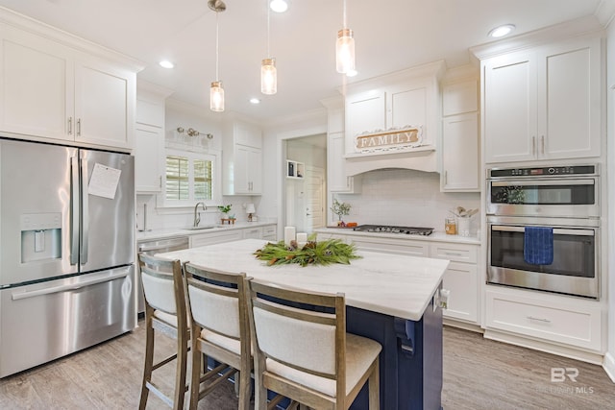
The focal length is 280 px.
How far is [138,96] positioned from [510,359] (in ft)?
15.5

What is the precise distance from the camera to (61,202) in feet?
7.70

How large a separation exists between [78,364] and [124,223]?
4.04ft

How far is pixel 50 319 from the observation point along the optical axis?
230 cm

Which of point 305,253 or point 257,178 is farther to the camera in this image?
point 257,178

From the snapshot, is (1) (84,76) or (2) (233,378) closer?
(2) (233,378)

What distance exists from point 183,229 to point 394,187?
3102 mm

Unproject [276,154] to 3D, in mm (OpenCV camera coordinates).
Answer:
(-569, -928, 5078)

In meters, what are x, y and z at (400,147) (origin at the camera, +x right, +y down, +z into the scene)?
(1.09, -0.68, 3.27)

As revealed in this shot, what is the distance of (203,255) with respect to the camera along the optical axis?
201 cm

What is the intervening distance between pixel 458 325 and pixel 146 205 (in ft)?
13.3

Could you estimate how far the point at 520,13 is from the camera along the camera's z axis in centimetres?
217

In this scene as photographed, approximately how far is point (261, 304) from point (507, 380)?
7.10 feet

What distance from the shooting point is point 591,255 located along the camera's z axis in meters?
2.26

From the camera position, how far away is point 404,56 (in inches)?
112

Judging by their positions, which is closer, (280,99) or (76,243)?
(76,243)

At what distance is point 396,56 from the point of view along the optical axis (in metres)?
2.84

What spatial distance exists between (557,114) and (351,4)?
198 cm

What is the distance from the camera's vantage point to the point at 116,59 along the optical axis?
271 cm

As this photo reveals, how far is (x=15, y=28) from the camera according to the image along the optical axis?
214cm

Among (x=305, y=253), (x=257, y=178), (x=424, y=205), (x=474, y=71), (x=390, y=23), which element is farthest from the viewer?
(x=257, y=178)

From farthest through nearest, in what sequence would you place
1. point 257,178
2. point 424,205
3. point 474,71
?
point 257,178
point 424,205
point 474,71

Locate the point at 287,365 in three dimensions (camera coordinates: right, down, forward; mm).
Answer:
(-74, 603, 1048)
